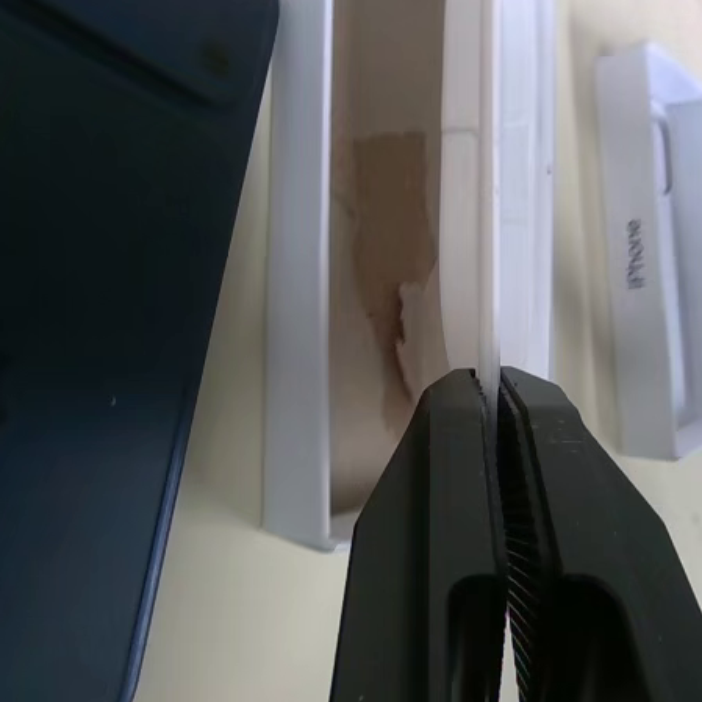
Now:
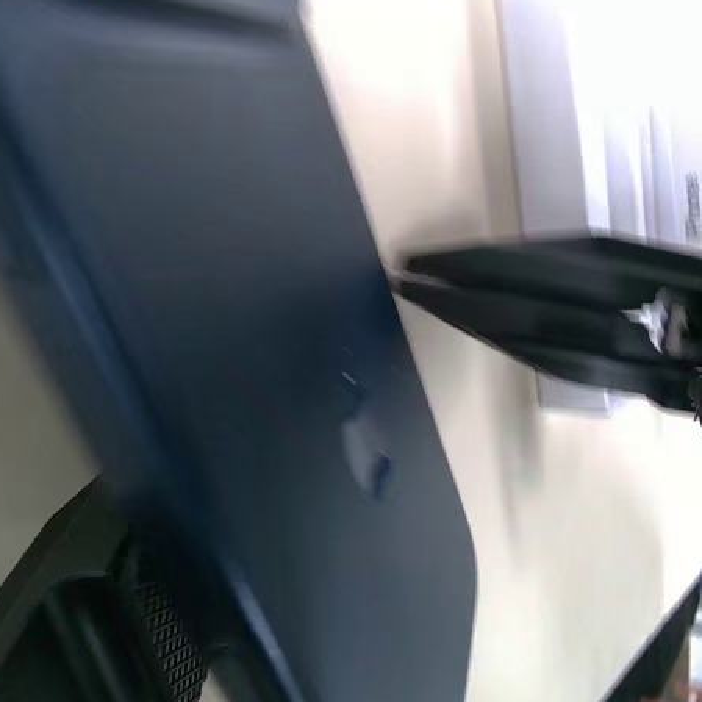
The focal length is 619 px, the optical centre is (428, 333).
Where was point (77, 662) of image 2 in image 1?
on the gripper
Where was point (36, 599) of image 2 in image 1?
on the gripper
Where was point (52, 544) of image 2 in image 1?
on the gripper
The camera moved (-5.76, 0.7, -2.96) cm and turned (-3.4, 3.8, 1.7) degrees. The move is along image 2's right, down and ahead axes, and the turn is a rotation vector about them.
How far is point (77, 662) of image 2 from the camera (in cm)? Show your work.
Match in image 1: it moves with the camera, so can't triangulate
Depth ~ 5.8 cm
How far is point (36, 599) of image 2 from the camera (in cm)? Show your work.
Match in image 1: it moves with the camera, so can't triangulate
Depth ~ 5.7 cm
